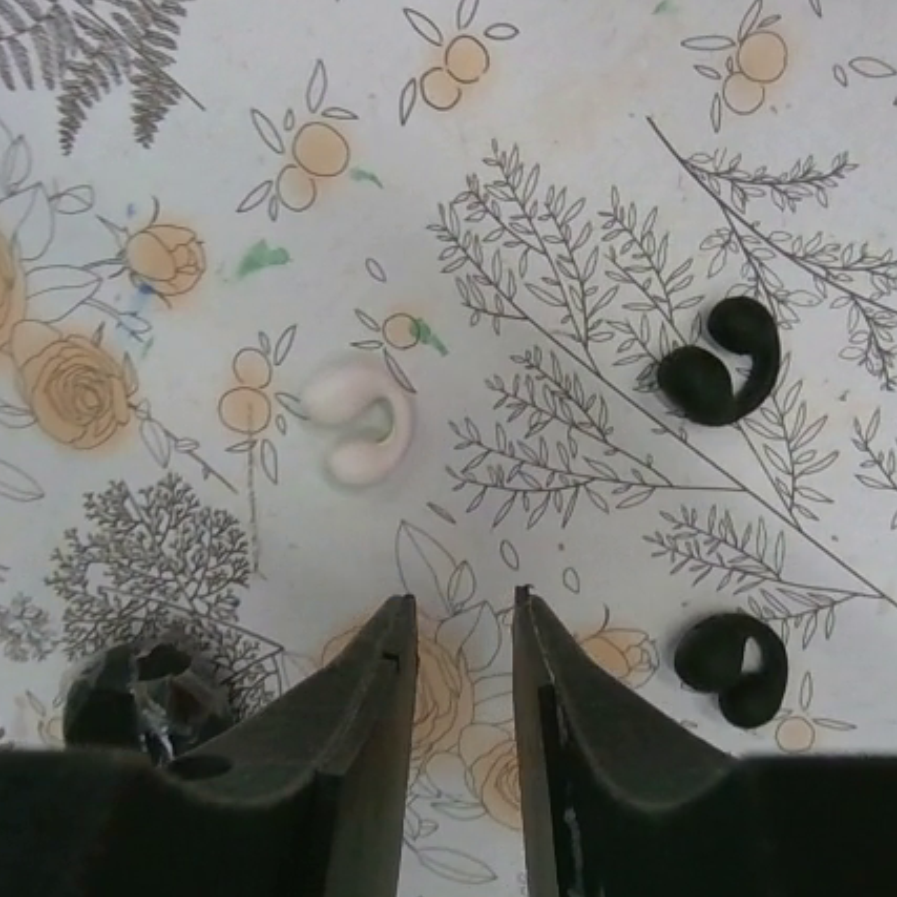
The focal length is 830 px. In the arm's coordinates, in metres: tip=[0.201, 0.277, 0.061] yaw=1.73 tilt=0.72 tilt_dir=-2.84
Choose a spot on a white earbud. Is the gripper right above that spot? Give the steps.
White earbud: at (341, 393)
Where the gripper would land: (491, 558)
Gap right in the image ≈ -0.034 m
Gap up in the image ≈ 0.039 m
Image right, in the arm's axes = (cos(yaw), sin(yaw)) = (cos(1.73), sin(1.73)) = (-0.159, 0.987)
Image up, in the arm's axes = (-sin(yaw), cos(yaw)) = (-0.987, -0.159)
Move = gap right · image right + gap up · image up = -0.034 · (-0.159, 0.987) + 0.039 · (-0.987, -0.159) = (-0.033, -0.040) m
Target = tip + move = (0.201, 0.277) + (-0.033, -0.040) = (0.168, 0.237) m
Length of the move = √((-0.033)² + (-0.040)²) = 0.052 m
Lined up (within 0.02 m)? 0.052 ≥ 0.02, so no
